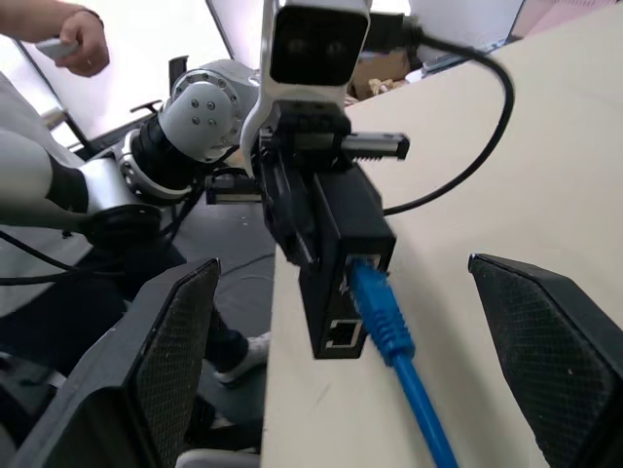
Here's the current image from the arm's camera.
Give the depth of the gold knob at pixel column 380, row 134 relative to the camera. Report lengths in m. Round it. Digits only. Gold knob not visible.
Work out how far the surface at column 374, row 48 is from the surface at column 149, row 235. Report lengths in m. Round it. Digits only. 0.25
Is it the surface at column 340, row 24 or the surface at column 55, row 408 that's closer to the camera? surface at column 55, row 408
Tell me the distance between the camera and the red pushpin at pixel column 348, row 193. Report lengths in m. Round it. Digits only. No red pushpin visible.
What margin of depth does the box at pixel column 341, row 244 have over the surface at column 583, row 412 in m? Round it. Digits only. 0.06
